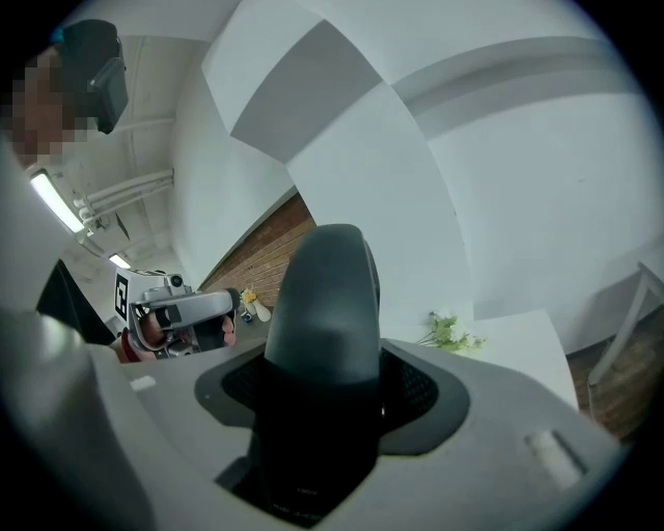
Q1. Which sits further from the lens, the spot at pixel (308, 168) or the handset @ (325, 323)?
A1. the spot at pixel (308, 168)

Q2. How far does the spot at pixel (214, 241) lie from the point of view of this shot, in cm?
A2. 113.9 cm

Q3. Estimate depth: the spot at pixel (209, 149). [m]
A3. 0.690 m

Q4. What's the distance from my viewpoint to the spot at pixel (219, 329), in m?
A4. 0.166 m

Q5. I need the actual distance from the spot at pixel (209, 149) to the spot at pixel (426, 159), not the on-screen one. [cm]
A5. 114.8 cm

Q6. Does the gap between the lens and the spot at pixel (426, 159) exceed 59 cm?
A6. no

